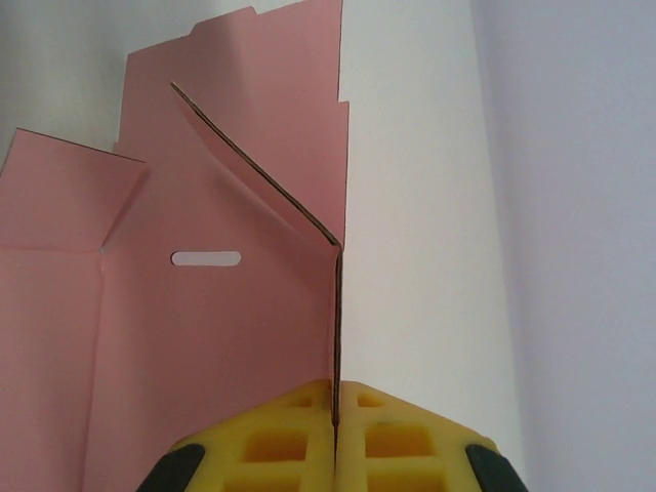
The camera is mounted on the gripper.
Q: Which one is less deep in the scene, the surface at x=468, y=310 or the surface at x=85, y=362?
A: the surface at x=85, y=362
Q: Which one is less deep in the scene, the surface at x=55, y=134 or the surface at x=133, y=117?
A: the surface at x=55, y=134
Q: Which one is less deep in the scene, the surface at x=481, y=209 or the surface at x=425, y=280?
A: the surface at x=425, y=280
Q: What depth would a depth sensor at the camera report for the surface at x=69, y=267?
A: about 147 mm
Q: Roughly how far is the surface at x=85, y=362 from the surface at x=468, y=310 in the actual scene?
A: about 332 mm
